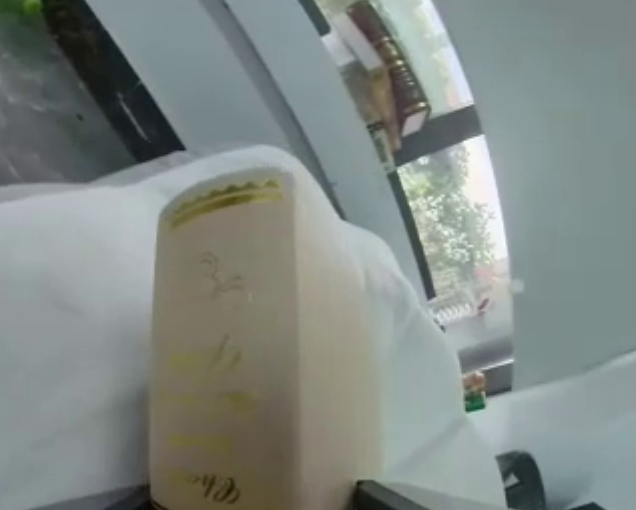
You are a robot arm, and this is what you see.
From this vantage point, how far off is the book at pixel (237, 420), in inches?
2.1 inches

Calculate the distance from the book at pixel (237, 420) to pixel (524, 278). Use inches.
37.1 inches

Quick check: how far is pixel (267, 91) from pixel (309, 157), in inches?
4.9 inches

depth from camera for pixel (524, 278)
Use inches.
31.1 inches

How much farther from the viewer is pixel (468, 268) than pixel (416, 424), in inches?
19.5 inches

